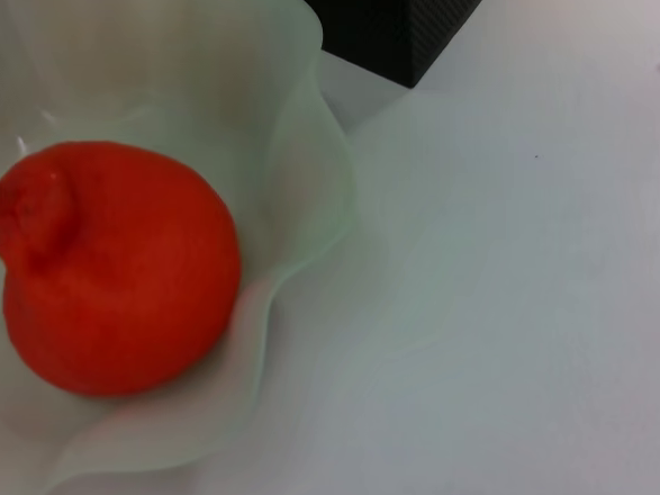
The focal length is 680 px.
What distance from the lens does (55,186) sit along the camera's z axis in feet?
0.648

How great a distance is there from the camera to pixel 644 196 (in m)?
0.243

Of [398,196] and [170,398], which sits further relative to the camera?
[398,196]

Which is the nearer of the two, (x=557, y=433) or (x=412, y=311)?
(x=557, y=433)

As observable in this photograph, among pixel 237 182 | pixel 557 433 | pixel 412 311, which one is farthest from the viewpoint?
pixel 237 182

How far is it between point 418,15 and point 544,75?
59mm

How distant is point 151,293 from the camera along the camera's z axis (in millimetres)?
199

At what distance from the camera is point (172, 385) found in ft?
0.731

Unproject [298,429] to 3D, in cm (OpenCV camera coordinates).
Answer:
(-1.0, 6.0, 22.5)

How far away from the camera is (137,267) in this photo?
0.658 ft

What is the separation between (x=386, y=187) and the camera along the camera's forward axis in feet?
0.853

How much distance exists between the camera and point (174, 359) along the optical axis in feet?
0.690

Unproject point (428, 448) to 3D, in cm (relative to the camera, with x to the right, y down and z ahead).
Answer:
(3.1, 6.3, 21.6)

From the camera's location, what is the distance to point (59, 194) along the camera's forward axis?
19.7 cm

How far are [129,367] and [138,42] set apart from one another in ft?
0.456

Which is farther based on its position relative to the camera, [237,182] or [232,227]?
[237,182]

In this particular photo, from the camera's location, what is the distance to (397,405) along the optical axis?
22.4 centimetres

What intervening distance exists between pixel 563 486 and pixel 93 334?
0.144 meters

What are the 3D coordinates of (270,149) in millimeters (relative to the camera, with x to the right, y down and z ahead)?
(-21, -35, 243)

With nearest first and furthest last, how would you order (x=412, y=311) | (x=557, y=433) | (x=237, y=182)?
(x=557, y=433), (x=412, y=311), (x=237, y=182)

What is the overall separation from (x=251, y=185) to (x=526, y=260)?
0.105 metres

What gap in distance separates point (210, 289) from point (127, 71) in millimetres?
121

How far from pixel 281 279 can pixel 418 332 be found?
6.4cm
